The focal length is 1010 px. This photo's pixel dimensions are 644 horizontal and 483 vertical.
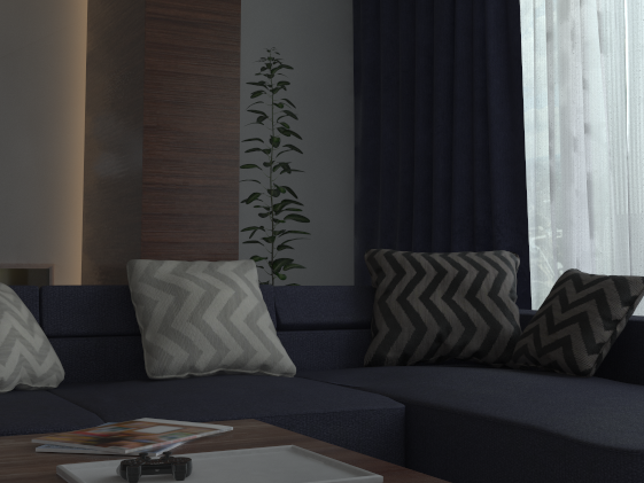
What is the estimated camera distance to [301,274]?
591 cm

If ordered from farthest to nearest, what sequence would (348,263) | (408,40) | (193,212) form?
(348,263), (408,40), (193,212)

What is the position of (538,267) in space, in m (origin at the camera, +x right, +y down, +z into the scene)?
(1.00, 0.12, 4.66)

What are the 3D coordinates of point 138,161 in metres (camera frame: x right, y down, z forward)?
(-0.81, -0.36, 4.47)

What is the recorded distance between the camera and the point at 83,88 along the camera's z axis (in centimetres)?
548

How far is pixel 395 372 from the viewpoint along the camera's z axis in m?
3.32

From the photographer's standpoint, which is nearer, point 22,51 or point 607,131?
point 607,131

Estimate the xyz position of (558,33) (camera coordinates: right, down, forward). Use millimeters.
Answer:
(1071, -941, 4535)

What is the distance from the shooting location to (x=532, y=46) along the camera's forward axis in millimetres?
4750

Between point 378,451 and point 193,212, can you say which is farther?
point 193,212

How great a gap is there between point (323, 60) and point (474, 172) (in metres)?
1.48

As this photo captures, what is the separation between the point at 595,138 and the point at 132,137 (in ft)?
6.69

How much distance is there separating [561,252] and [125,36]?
2.23m

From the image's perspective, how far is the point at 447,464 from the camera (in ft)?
8.78

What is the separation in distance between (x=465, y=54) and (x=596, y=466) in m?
3.22

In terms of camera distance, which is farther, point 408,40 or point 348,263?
point 348,263

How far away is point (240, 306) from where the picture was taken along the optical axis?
3315 mm

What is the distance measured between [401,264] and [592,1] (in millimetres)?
1540

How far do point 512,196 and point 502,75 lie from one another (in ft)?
1.95

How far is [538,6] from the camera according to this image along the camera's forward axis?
4672 millimetres

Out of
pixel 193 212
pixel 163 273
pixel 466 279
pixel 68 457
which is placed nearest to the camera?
pixel 68 457

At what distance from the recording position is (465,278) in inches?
146

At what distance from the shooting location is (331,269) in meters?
6.00
